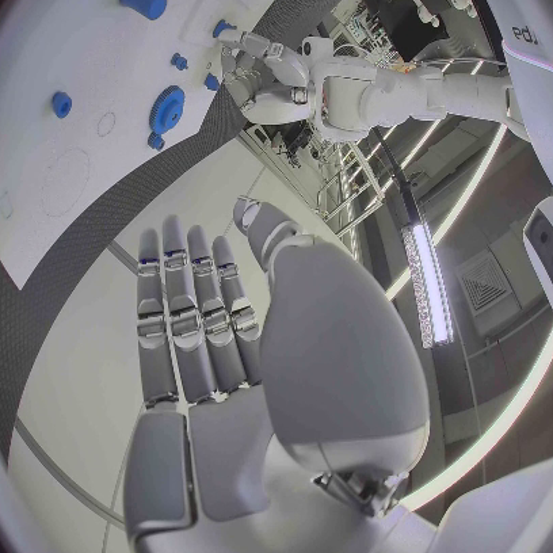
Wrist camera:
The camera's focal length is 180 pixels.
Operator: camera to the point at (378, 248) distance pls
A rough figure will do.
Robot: 289 cm
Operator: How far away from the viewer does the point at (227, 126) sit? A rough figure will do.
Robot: 55 cm
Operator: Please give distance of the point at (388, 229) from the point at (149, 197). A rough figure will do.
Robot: 337 cm
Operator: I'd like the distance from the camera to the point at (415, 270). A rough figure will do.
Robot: 57 cm
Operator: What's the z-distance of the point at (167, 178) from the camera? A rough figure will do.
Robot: 41 cm
